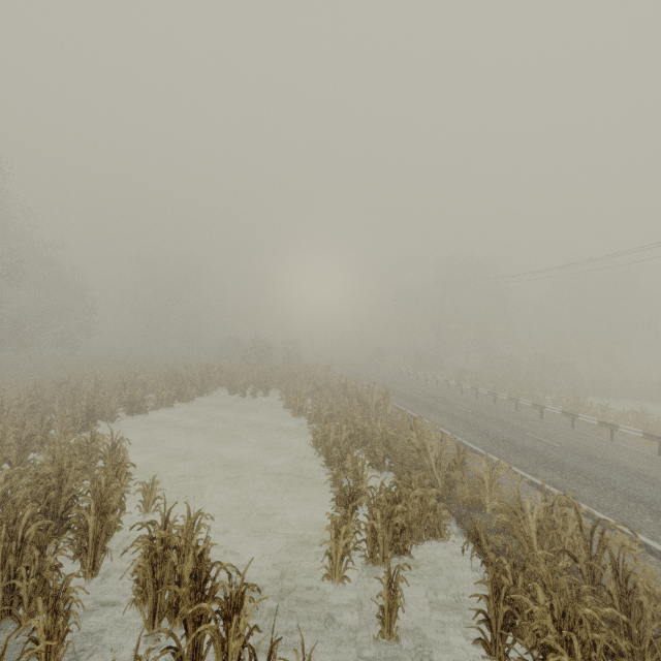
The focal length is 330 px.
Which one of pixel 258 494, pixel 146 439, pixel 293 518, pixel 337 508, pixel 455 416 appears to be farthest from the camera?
pixel 455 416

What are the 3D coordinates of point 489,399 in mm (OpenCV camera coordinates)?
(12412, 5377, 25875)

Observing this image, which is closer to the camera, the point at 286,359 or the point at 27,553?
the point at 27,553

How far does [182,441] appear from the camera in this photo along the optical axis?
50.8 ft

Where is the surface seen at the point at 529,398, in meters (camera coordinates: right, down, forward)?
(14.13, 4.81, 23.48)

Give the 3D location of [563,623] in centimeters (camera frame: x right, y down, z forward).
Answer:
(306, 385, 434)

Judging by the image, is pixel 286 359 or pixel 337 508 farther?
pixel 286 359

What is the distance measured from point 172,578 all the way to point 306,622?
243cm

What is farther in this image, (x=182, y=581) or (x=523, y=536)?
(x=523, y=536)

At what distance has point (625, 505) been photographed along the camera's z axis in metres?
9.05

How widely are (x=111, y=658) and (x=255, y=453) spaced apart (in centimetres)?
944

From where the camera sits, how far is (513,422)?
17.5 m

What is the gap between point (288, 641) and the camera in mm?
5387

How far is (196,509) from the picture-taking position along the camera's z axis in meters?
9.61

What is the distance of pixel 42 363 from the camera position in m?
32.5

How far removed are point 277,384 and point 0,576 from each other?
22.1 meters

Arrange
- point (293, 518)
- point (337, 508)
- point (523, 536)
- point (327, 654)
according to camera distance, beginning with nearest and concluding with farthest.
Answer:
point (327, 654), point (523, 536), point (337, 508), point (293, 518)

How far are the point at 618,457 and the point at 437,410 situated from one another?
8421 mm

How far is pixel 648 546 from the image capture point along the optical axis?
7.42 meters

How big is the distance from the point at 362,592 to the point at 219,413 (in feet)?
52.4
